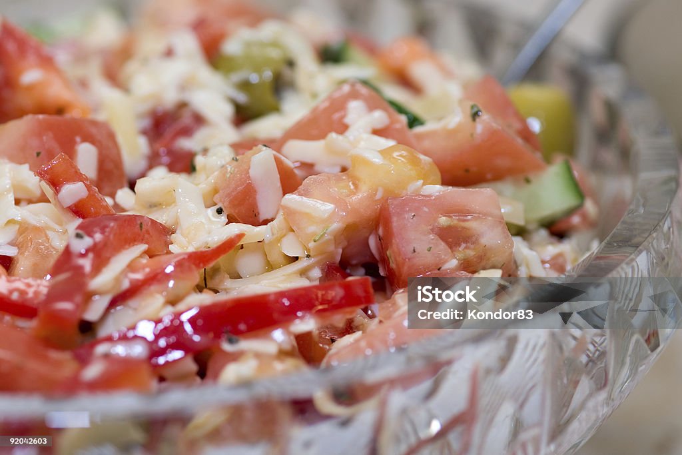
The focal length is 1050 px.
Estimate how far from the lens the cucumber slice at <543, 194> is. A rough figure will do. 225 millimetres
